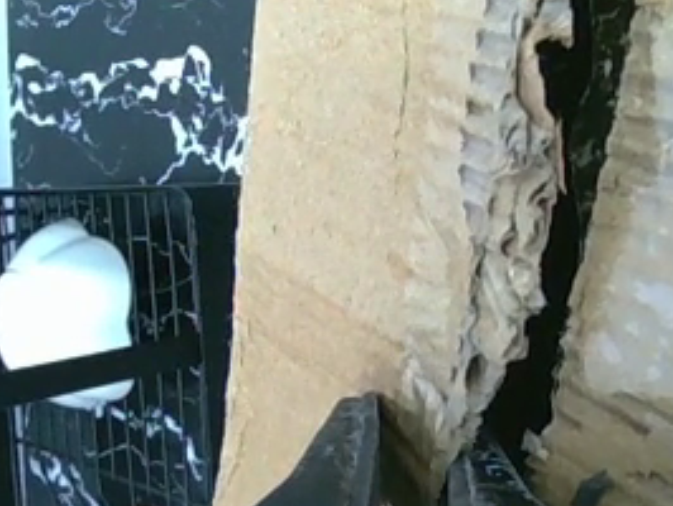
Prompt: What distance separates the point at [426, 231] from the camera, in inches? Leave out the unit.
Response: 5.2

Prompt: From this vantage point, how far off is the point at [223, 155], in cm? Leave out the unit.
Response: 47.3

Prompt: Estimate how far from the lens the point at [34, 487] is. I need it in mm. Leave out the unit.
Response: 659

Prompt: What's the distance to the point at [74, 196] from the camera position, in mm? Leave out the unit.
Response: 574

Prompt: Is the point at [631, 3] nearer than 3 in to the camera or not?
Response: no

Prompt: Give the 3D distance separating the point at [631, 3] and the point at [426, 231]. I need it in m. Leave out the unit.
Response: 0.039

